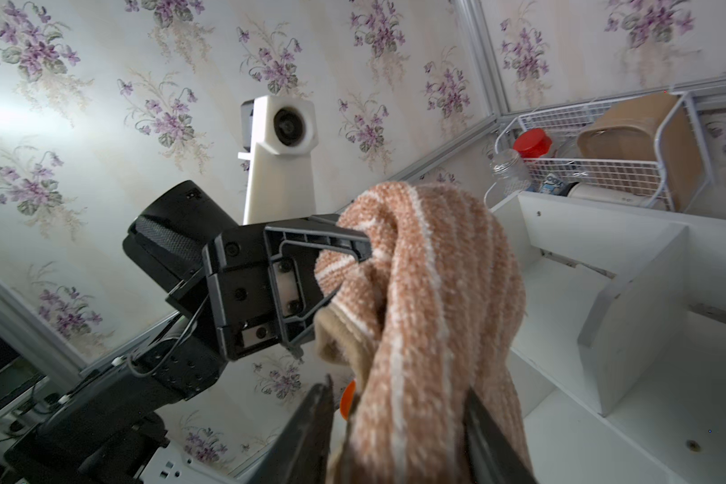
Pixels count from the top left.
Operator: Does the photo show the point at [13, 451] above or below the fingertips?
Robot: Below.
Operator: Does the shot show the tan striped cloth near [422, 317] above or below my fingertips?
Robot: Above.
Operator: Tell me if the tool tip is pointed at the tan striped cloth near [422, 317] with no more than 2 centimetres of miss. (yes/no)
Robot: No.
